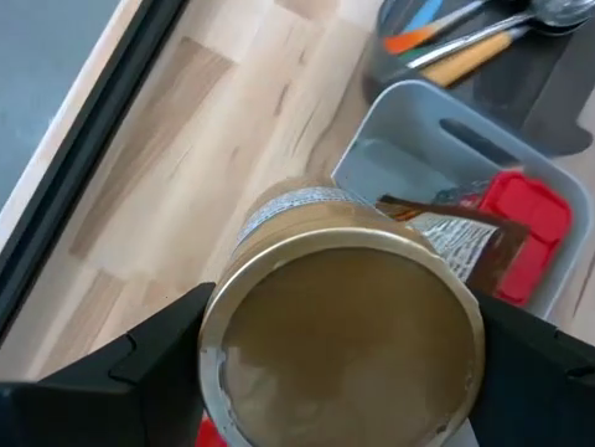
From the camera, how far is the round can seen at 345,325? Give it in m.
0.079 metres
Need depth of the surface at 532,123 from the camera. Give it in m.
0.311 metres
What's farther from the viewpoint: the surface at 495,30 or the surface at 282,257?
the surface at 495,30
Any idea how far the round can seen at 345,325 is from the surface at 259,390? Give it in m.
0.022 metres
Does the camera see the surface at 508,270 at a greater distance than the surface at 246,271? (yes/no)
yes
